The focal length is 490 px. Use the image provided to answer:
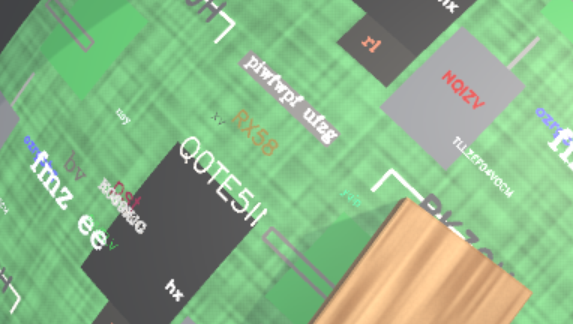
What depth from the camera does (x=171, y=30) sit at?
0.638ft

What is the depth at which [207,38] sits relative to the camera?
191 millimetres

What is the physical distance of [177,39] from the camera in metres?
0.193

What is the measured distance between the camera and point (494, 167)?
16.6cm

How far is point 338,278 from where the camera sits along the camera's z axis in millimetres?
173

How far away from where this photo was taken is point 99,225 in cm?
19.3

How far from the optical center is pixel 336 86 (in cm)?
17.9

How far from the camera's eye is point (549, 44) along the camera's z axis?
0.543 ft
